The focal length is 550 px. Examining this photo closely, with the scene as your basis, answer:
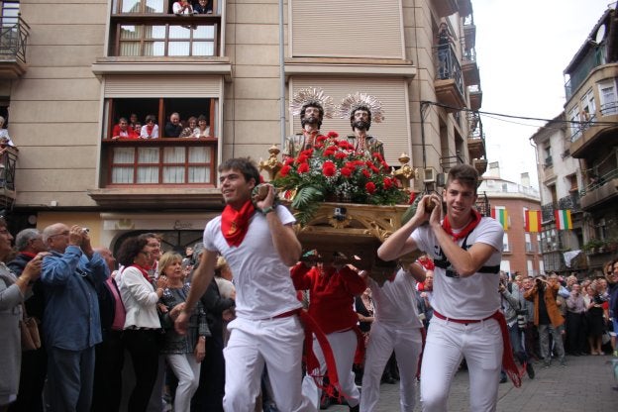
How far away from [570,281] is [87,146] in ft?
50.0

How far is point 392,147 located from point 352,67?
2596mm

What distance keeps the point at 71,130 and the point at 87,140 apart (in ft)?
1.83

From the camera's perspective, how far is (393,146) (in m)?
16.0

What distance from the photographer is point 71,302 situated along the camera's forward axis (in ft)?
17.7

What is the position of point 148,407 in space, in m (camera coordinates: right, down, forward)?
(-1.81, 2.27, 6.18)

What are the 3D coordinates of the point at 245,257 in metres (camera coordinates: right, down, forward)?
(-0.45, 0.36, 3.89)

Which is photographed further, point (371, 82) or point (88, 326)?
point (371, 82)

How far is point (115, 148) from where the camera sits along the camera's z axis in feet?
50.7

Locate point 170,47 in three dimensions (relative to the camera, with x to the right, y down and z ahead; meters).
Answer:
(-4.10, -4.71, 16.28)

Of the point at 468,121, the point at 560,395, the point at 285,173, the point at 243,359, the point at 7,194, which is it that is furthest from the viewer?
the point at 468,121

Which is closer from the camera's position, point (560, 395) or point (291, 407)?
point (291, 407)

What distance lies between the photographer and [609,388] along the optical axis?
9367 mm

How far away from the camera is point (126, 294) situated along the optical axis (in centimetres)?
609

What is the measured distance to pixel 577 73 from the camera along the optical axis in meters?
35.2

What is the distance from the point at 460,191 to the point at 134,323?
3.81 metres

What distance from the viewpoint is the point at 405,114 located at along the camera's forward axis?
16.3m

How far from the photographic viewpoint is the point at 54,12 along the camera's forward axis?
16406mm

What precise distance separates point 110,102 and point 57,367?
11.7 meters

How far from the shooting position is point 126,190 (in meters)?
14.8

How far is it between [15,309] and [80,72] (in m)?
12.9

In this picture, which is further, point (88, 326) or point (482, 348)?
point (88, 326)

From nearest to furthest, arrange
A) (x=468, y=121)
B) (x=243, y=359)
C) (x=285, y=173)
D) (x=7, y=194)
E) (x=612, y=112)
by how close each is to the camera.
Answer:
1. (x=243, y=359)
2. (x=285, y=173)
3. (x=7, y=194)
4. (x=468, y=121)
5. (x=612, y=112)
